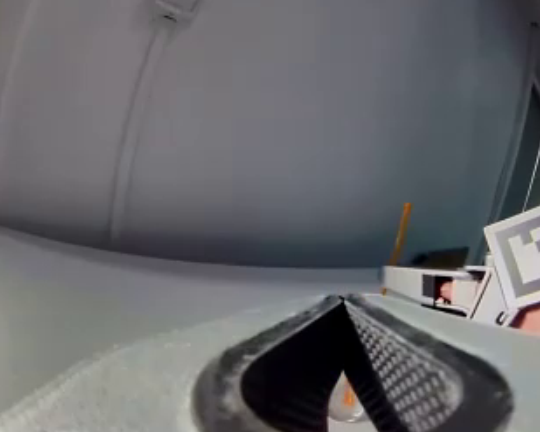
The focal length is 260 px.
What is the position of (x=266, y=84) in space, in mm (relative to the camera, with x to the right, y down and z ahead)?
(-18, -294, 560)

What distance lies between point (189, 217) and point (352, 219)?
47.6cm

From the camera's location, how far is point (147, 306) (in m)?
0.399

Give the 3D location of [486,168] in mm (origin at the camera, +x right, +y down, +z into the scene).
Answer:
(1200, -236, 1136)

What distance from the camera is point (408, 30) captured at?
2.042ft

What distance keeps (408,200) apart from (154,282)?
847mm

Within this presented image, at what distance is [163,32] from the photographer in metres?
0.448

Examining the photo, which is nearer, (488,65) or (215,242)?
(215,242)

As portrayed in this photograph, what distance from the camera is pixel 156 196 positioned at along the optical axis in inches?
22.38

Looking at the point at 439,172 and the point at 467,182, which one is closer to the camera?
the point at 439,172

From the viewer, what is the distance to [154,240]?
599 millimetres

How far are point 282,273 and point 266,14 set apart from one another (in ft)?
1.935

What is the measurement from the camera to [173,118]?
1.714 ft

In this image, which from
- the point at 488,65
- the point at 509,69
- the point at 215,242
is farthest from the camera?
the point at 509,69

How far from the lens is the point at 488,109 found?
3.158 ft

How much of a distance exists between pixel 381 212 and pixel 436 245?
50.6 centimetres

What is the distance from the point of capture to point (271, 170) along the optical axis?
645 millimetres

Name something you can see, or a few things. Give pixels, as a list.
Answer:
- stick (401, 233)
